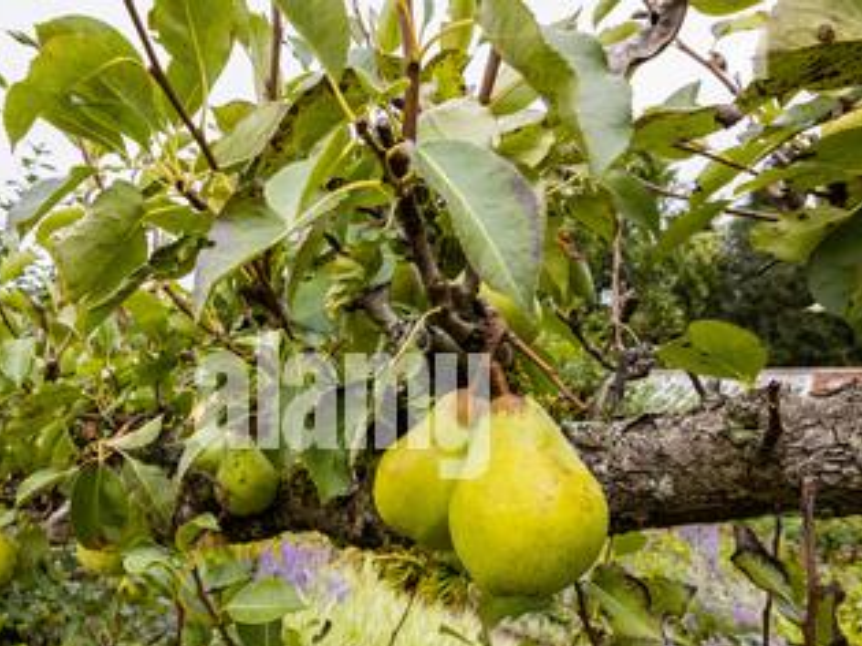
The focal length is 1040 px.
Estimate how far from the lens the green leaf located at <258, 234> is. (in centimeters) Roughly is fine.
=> 41 cm.
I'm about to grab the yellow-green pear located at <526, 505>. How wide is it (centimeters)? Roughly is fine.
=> 7 cm.
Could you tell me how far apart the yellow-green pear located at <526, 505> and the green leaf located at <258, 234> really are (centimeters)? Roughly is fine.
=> 18 cm.
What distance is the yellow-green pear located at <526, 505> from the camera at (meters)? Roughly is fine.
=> 0.48 m.
